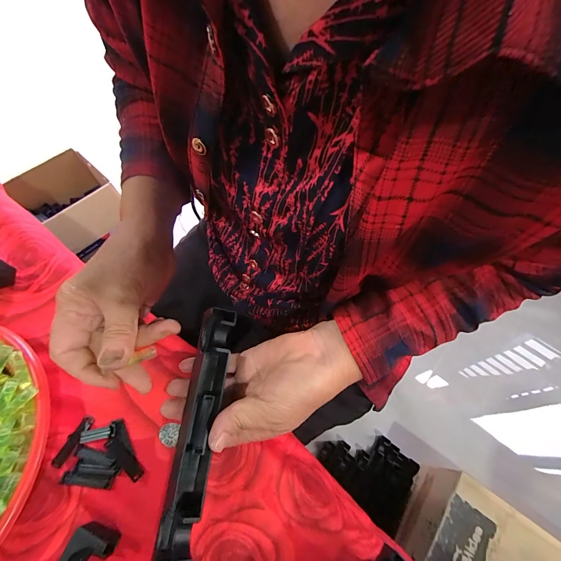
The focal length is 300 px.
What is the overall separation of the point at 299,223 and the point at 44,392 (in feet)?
0.931

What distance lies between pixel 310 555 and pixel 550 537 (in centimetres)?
56.8

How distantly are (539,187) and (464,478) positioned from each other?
628 mm

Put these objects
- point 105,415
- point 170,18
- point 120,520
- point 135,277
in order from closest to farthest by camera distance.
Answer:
point 170,18, point 135,277, point 120,520, point 105,415

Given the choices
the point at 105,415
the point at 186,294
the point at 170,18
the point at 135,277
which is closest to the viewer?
the point at 170,18

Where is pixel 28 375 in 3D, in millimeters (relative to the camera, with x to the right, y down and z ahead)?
(-241, 91, 286)

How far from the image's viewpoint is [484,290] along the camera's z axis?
24.1 cm

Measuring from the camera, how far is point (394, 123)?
13.6 cm

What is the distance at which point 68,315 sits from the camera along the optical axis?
0.223 metres

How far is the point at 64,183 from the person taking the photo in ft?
3.455

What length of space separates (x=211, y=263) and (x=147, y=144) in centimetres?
16.6

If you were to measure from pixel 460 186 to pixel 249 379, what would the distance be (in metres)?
0.221

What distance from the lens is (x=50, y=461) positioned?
27.8 centimetres

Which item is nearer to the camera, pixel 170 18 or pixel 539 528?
pixel 170 18

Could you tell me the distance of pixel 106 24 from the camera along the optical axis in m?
0.252

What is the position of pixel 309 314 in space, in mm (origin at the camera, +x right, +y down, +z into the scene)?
(34, 40, 347)

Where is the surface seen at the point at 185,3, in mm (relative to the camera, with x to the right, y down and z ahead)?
(-49, -143, 154)

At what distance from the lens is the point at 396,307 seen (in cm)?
25.0

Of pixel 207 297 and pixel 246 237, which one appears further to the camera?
pixel 207 297

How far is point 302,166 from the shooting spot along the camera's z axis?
190 mm

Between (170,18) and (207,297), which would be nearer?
(170,18)

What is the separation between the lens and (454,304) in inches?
9.68

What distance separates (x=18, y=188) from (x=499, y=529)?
4.877 ft
